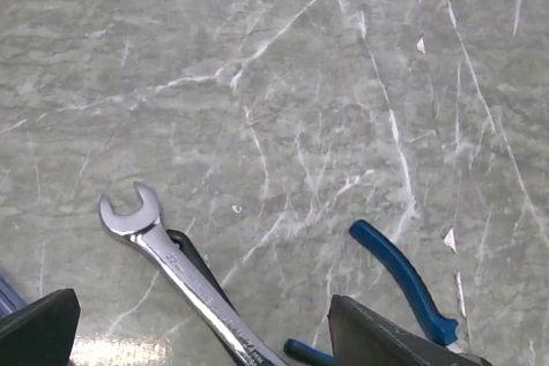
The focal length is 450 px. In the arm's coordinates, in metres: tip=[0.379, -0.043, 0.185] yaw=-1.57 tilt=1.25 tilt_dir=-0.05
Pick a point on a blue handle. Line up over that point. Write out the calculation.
Blue handle: at (438, 328)
Where the gripper would land: (173, 364)
Offset right in the image ≈ 0.186 m
Offset up in the image ≈ 0.028 m
Image right, in the arm's axes = (cos(yaw), sin(yaw)) = (cos(-1.57), sin(-1.57)) = (0.001, -1.000)
Image up, in the arm's axes = (-sin(yaw), cos(yaw)) = (1.000, 0.001)
Move = offset right * image right + offset up * image up = 0.186 * (0.001, -1.000) + 0.028 * (1.000, 0.001) = (0.028, -0.186) m
New position = tip + move = (0.379, -0.043) + (0.028, -0.186) = (0.407, -0.229) m
Distance to move = sqrt(0.028^2 + (-0.186)^2) = 0.188 m
Lined up already (within 0.02 m)? 0.188 >= 0.02, so no
